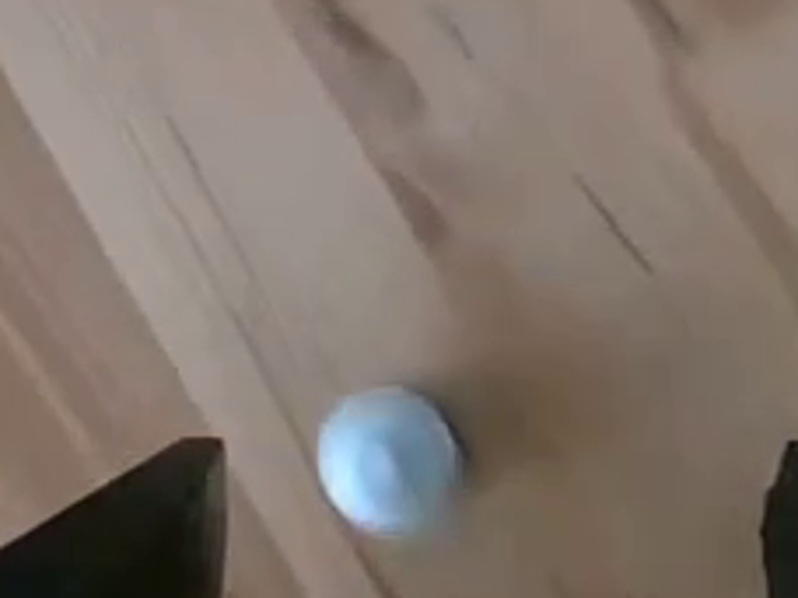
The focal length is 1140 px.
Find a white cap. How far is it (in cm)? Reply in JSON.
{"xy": [386, 456], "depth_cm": 14.6}
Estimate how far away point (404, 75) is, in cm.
18.3
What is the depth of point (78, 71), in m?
0.187
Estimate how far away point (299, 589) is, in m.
0.178
